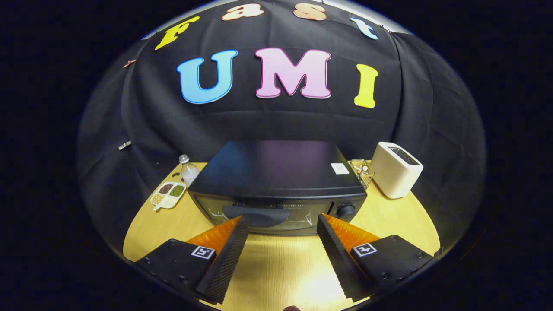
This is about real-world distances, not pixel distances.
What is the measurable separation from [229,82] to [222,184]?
0.54 m

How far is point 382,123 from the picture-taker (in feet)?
2.22

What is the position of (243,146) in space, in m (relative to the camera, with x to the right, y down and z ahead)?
(-0.094, -0.043, 0.348)

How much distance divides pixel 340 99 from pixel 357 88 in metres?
0.13

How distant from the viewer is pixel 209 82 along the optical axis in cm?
48.8

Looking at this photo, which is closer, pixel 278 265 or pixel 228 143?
pixel 278 265

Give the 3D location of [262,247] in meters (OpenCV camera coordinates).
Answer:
(-0.044, 0.231, 0.269)

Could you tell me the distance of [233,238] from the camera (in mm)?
93

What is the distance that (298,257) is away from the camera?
0.794ft

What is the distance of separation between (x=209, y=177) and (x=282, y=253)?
244 millimetres

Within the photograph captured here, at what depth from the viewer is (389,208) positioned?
1.085 ft

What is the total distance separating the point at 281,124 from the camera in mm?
646

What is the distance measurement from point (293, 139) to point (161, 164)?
832 millimetres

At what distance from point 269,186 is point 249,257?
214 mm

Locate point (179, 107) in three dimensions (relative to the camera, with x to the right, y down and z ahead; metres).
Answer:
(-0.508, -0.311, 0.527)

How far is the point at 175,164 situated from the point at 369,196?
98.9 cm

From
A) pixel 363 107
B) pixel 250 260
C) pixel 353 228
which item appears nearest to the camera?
pixel 353 228

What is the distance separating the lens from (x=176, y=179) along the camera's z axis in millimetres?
502

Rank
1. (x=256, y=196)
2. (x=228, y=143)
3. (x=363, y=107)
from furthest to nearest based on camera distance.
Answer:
(x=363, y=107)
(x=228, y=143)
(x=256, y=196)

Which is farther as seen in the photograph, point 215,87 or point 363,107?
point 363,107

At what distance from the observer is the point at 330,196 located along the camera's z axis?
19.8 centimetres

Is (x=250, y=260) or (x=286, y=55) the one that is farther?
(x=286, y=55)

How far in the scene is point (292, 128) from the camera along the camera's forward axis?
66.0 cm
